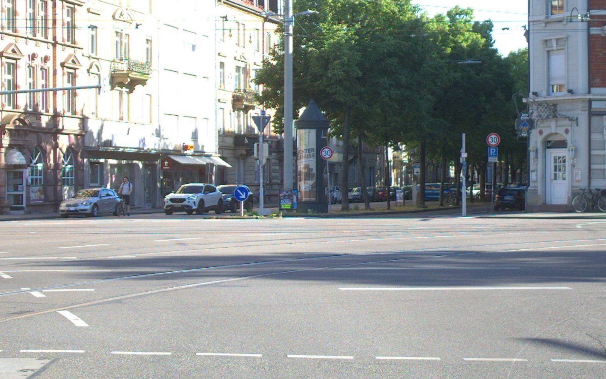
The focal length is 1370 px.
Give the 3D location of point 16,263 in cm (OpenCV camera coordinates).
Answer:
(-451, 115, 2149)

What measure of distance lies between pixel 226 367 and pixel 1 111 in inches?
2297

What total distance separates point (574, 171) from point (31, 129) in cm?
2738

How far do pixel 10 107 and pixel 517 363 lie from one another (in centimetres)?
5893

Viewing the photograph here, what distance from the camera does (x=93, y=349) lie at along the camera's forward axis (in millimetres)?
11062

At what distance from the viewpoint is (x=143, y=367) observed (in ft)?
33.8

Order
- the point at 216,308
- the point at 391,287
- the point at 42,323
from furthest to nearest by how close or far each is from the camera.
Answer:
the point at 391,287, the point at 216,308, the point at 42,323

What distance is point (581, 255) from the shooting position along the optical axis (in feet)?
76.6

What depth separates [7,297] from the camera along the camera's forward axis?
15619 mm

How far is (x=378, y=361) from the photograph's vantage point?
35.5 feet

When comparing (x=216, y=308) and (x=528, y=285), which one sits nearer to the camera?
(x=216, y=308)

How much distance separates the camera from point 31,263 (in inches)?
837

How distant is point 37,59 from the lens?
7008cm

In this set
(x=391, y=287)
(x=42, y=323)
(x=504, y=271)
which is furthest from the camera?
(x=504, y=271)

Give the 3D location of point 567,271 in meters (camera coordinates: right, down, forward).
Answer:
(3.84, 1.18, 19.95)

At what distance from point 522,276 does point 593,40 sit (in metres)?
40.3

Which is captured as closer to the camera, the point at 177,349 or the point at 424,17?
the point at 177,349

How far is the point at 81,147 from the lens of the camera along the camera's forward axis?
249 feet

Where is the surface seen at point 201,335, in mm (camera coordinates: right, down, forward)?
(-904, 1284, 12145)

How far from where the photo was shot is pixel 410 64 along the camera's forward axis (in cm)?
6923

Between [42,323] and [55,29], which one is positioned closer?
[42,323]

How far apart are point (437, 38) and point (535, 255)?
156 feet

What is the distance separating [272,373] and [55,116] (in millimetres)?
63516
